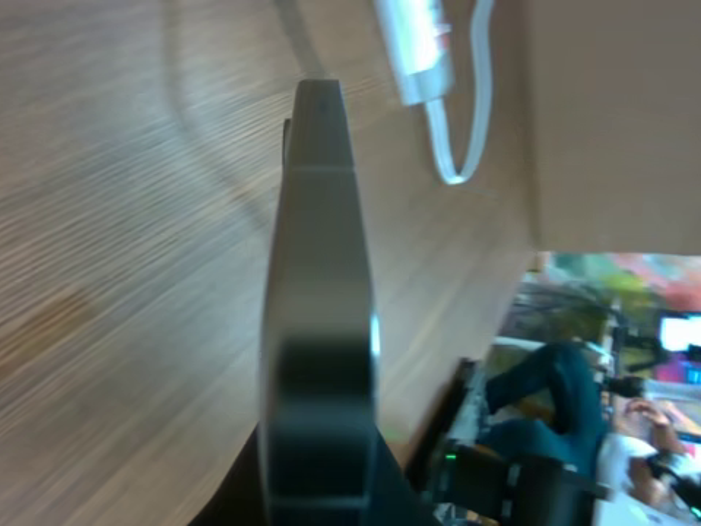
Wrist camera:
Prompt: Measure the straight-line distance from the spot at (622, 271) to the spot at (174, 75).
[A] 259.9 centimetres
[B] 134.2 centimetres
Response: A

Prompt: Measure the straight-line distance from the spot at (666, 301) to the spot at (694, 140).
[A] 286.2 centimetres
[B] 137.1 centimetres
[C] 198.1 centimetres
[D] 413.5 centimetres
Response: C

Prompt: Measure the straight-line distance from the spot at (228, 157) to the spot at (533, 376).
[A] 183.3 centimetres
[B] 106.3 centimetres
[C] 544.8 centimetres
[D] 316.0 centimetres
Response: A

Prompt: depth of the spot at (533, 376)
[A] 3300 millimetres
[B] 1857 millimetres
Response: B

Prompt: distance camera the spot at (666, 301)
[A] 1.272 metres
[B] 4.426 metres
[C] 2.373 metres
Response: C

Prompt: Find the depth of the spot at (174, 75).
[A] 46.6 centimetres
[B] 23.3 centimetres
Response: B

